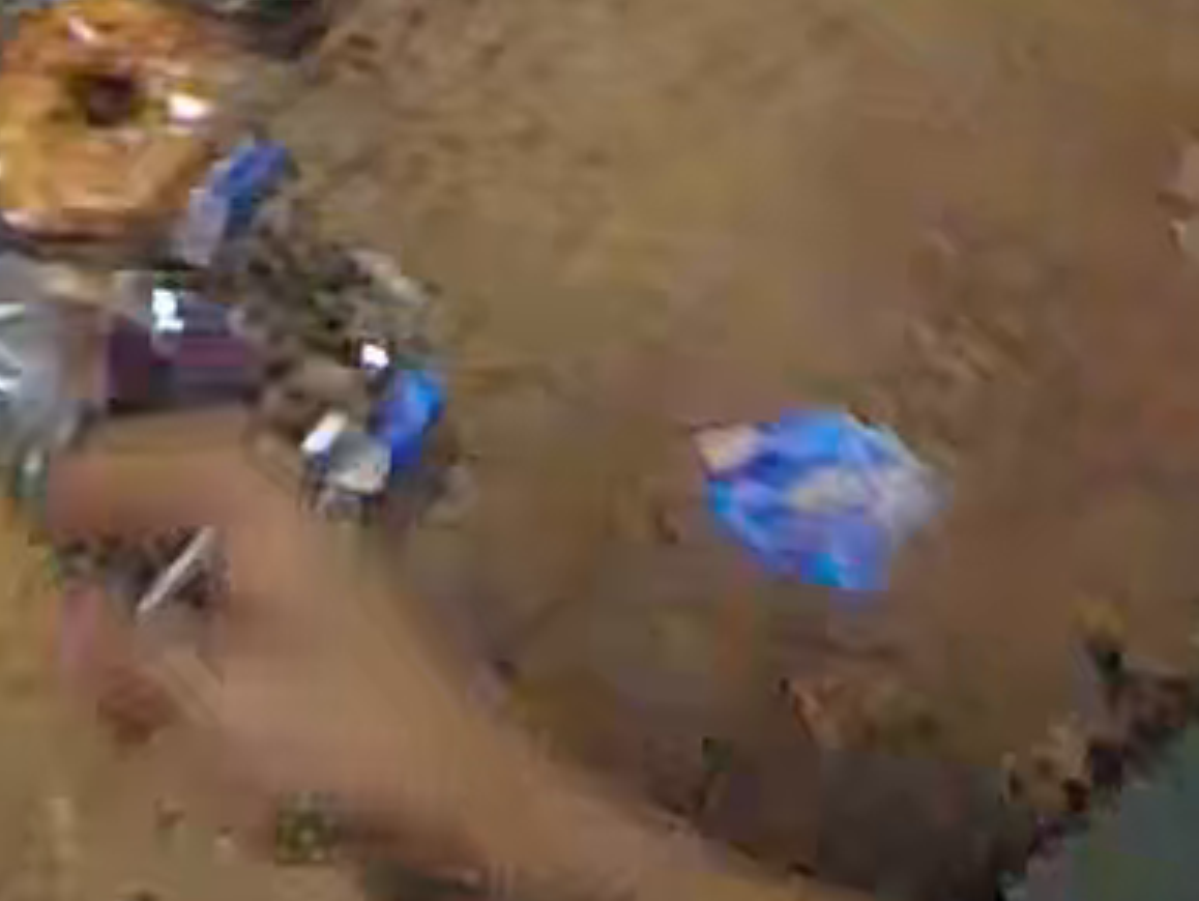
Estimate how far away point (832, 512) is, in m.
0.860
